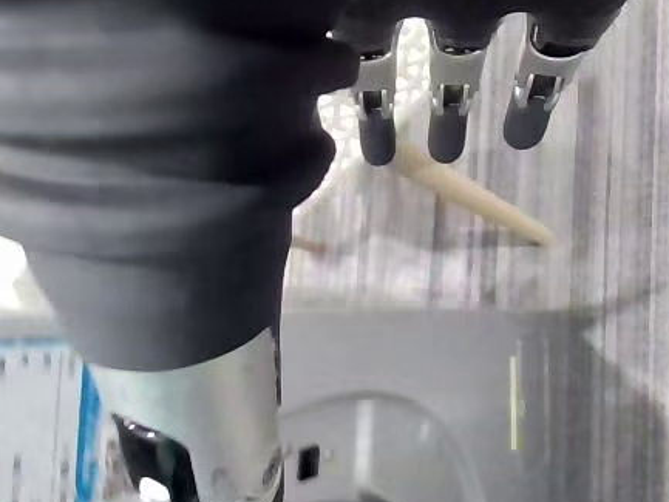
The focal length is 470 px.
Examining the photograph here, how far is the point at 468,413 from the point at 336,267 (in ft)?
1.531

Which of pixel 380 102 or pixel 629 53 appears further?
pixel 629 53

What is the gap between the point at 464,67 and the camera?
0.144 m

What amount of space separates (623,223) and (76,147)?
2.045ft

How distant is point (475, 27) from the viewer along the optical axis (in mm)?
86

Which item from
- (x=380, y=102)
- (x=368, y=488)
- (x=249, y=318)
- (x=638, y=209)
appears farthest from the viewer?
(x=638, y=209)

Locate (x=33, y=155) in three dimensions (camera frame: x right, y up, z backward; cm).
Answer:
(-2.8, 0.9, -4.7)

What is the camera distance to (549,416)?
0.579 metres

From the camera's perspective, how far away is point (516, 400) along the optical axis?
486 millimetres

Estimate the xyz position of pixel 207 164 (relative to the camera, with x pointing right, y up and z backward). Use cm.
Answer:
(-1.2, 0.8, -4.7)

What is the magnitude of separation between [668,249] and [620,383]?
16.7 cm

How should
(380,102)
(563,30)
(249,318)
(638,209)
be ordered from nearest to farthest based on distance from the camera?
(249,318)
(563,30)
(380,102)
(638,209)

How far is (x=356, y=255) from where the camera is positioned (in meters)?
0.805

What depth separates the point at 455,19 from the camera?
0.081 m

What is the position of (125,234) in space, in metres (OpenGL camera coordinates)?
(-0.020, 0.002, -0.048)

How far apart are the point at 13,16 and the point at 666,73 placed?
0.671m

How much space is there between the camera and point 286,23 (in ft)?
0.151

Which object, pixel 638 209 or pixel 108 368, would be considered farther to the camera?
pixel 638 209

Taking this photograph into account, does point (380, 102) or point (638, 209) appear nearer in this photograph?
point (380, 102)

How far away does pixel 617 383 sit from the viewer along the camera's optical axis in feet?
1.759

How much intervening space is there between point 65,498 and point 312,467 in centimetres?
12.6

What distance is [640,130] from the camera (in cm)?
54.0

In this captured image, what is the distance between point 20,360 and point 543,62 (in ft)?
0.600
